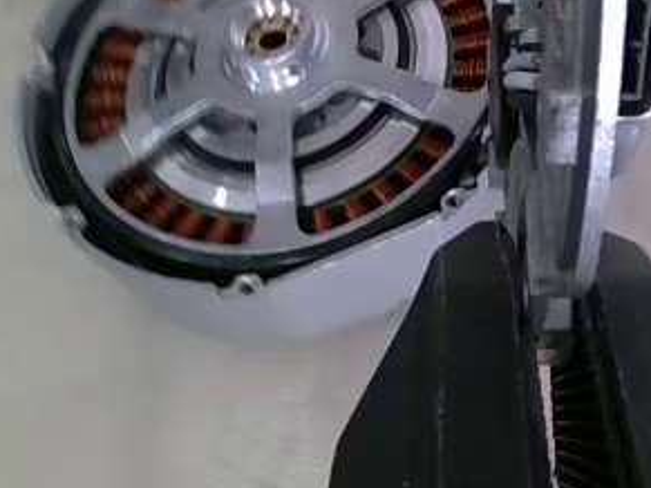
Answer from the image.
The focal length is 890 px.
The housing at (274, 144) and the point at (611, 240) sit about 7 centimetres from each other.
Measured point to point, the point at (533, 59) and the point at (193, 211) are 7 centimetres apart.
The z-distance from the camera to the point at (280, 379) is 15 centimetres.
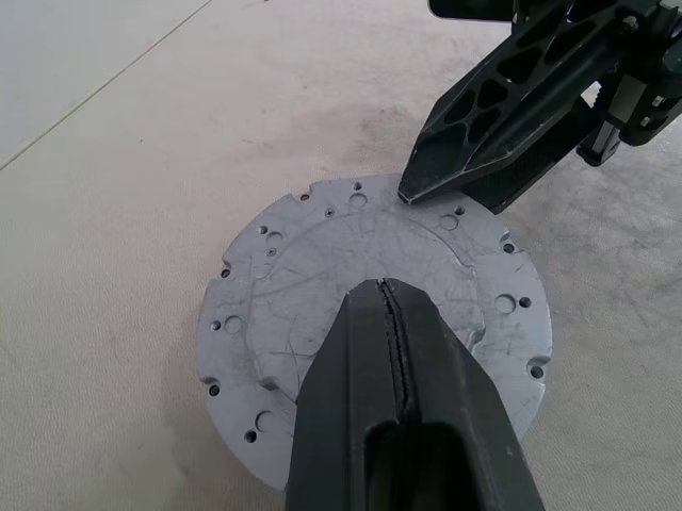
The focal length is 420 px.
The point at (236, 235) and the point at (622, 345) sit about 12 centimetres from each other.
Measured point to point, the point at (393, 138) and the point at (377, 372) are 14 centimetres apart.
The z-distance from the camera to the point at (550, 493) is 10 centimetres.
